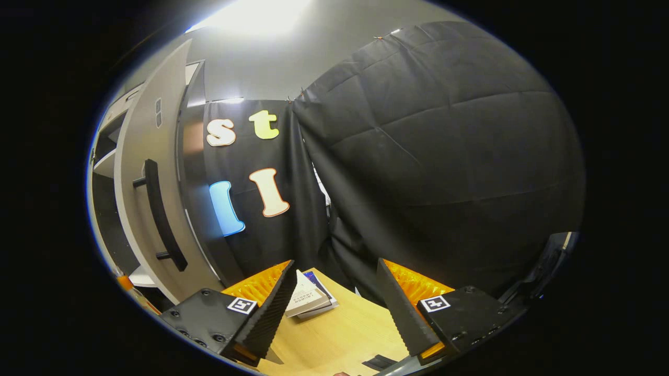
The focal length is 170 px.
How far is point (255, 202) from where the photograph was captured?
2.726 feet

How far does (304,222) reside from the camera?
0.98 meters

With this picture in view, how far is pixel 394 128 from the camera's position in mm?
535

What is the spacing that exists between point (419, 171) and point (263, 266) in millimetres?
907

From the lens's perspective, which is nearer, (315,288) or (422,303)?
(422,303)

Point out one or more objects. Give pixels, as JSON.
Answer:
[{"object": "tabletop", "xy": [334, 334]}]

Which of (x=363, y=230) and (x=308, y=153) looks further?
(x=308, y=153)

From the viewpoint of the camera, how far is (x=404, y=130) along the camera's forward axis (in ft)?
1.66

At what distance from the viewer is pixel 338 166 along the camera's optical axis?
0.87 metres

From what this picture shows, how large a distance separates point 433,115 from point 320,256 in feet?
3.41

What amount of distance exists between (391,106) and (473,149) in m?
0.34

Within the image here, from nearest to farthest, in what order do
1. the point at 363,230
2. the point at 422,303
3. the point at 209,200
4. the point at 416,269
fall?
the point at 422,303 < the point at 209,200 < the point at 416,269 < the point at 363,230

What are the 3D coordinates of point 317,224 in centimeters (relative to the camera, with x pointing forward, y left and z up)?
(101.7, 11.0, -23.8)

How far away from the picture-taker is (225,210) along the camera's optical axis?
2.157 ft

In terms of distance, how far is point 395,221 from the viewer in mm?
655

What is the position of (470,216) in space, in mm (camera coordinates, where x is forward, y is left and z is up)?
(398, -441, -94)

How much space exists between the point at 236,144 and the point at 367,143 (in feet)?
2.45

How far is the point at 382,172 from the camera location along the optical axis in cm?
63.1
